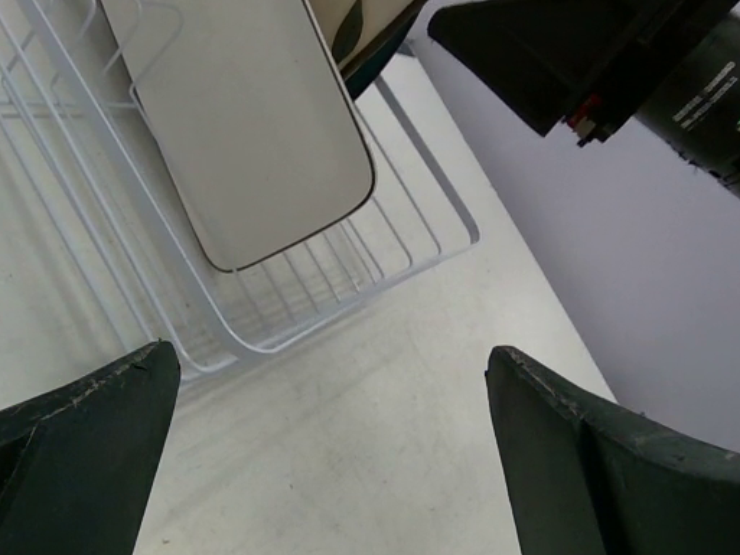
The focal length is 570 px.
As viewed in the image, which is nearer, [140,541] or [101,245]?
[140,541]

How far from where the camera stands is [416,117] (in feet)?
2.717

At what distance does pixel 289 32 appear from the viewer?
1.086 ft

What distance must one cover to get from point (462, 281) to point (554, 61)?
0.447 metres

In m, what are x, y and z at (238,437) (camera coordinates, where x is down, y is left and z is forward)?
(0.102, 0.084, 0.356)

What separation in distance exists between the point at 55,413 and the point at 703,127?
27.7 centimetres

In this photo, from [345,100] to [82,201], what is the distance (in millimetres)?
177

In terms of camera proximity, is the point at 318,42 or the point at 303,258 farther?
the point at 303,258

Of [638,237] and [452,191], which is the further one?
[638,237]

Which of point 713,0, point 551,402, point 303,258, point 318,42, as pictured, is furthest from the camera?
point 303,258

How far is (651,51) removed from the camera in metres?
0.247

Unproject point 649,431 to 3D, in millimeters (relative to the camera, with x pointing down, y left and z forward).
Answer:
(24, -44, 89)

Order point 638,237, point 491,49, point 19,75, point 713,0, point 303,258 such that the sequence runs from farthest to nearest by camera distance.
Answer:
point 638,237, point 303,258, point 19,75, point 491,49, point 713,0

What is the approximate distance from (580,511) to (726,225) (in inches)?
35.33

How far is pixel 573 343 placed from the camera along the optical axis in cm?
87.9

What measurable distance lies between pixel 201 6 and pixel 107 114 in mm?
103

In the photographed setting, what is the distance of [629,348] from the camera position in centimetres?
93.7

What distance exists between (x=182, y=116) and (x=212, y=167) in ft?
0.142

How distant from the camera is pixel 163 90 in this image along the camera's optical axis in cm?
39.1

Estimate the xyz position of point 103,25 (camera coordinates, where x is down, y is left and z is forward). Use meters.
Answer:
(-0.196, 0.207, 0.433)

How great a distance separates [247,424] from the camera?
1.202ft

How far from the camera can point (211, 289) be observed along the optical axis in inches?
15.55

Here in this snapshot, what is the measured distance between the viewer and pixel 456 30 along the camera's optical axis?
0.271m
